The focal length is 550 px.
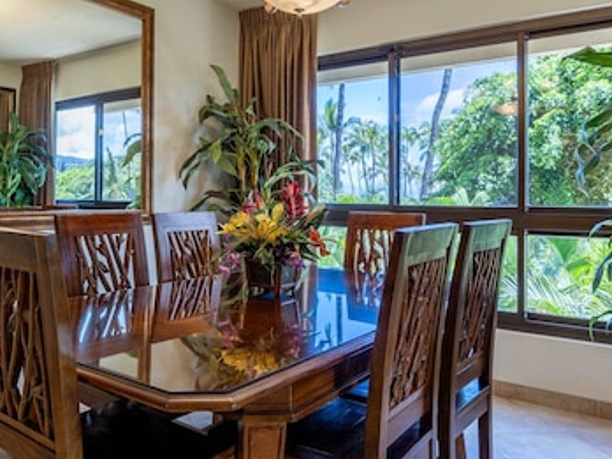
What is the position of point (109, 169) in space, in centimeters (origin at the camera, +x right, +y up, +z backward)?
(-125, 38, -334)

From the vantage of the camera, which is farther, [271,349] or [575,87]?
[575,87]

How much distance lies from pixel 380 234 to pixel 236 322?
1.40m

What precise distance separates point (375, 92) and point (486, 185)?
100 cm

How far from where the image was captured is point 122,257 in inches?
89.4

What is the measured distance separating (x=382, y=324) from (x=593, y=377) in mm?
2428

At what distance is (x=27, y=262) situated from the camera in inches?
41.4

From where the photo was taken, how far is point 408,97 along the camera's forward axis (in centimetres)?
390

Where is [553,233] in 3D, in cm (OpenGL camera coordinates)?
(139, 0, -354)

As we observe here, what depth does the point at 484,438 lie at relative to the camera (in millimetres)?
2197

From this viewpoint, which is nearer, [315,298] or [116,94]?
[315,298]

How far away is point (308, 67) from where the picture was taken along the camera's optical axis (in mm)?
3989

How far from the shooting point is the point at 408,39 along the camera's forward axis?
3.78m

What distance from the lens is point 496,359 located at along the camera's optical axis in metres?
3.64

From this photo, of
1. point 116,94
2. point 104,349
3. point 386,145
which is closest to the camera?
point 104,349

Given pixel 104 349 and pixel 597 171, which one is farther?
pixel 597 171

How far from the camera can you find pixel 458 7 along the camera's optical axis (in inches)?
142

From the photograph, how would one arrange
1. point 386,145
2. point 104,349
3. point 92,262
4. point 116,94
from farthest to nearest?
1. point 386,145
2. point 116,94
3. point 92,262
4. point 104,349

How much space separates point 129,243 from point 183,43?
2000mm

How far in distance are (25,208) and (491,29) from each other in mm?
2976

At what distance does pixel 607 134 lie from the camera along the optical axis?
2.98 m

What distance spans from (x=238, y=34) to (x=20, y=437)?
12.1ft

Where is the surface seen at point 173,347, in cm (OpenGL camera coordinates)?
(-34, -30, -140)
